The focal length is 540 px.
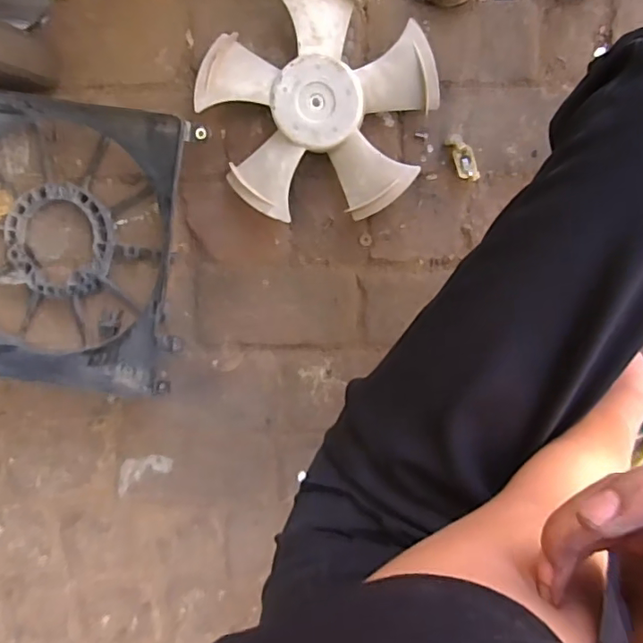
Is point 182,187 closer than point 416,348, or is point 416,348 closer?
point 416,348

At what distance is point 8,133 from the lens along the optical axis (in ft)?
2.62

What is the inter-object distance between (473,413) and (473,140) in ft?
1.55

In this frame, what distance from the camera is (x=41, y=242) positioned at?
81.7cm

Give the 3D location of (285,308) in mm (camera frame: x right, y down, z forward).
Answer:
(-48, -22, 787)

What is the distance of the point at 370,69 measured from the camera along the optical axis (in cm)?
64.8

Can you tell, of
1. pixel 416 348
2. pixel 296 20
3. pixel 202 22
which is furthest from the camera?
pixel 202 22

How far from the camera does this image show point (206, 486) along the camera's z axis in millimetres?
861

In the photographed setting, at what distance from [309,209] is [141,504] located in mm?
525

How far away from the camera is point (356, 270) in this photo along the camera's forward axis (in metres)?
0.76

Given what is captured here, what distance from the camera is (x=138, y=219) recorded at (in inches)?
31.80

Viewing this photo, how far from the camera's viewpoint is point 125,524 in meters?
0.89

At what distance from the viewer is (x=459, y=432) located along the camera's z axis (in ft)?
1.18

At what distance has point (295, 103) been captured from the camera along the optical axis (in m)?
0.67

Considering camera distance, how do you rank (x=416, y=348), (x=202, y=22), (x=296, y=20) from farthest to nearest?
(x=202, y=22)
(x=296, y=20)
(x=416, y=348)

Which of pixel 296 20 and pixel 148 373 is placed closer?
pixel 296 20

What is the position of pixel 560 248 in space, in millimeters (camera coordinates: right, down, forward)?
(140, -43, 297)

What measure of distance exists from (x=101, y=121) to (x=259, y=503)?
58.4 centimetres

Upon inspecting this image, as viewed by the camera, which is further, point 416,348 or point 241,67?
point 241,67

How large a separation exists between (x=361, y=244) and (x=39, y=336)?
50.5cm

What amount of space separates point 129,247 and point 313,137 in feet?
1.01

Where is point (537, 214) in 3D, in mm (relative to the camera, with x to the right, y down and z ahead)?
(131, -65, 308)

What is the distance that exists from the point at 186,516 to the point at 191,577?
0.334 ft
